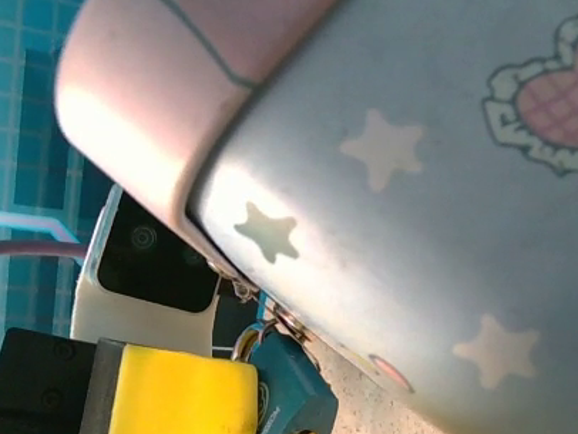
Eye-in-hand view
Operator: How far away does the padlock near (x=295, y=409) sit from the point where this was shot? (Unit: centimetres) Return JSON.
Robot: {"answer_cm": 10.5}
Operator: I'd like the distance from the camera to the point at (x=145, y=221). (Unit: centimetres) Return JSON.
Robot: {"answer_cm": 19.9}
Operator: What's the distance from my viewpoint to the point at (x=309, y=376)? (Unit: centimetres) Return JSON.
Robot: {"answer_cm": 10.9}
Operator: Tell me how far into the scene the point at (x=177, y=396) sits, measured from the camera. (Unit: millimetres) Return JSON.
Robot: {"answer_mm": 117}
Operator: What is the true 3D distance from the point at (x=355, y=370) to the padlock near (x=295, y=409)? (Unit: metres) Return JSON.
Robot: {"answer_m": 0.300}
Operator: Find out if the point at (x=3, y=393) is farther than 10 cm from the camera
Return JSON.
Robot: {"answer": true}
